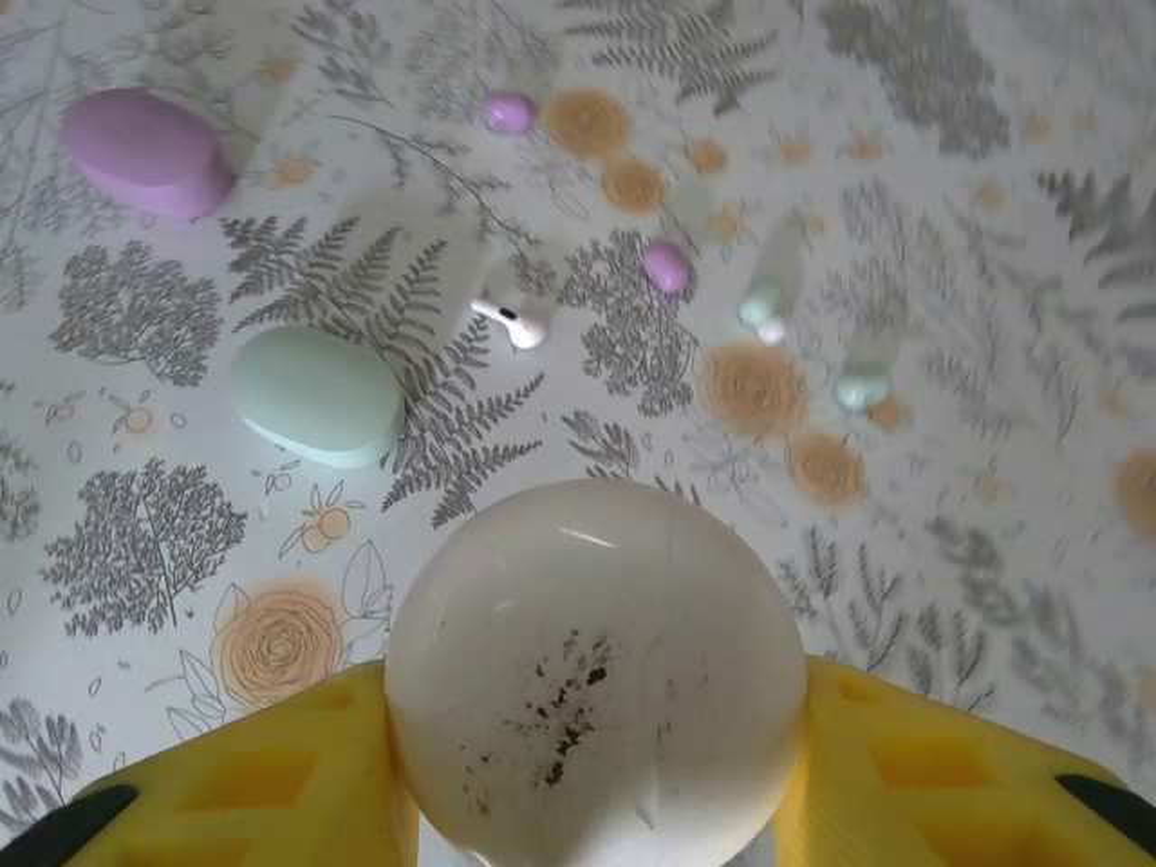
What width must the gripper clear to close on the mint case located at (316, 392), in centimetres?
Around 4.2 cm across.
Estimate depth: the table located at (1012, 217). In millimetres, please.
Estimated at 327 mm.
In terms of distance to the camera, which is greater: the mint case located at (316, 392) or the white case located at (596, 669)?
The mint case is further away.
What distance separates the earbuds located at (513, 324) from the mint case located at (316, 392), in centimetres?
Approximately 7.5 cm.
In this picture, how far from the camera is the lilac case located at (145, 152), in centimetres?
26.3 cm, roughly.
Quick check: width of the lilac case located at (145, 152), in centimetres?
4.3 cm wide.
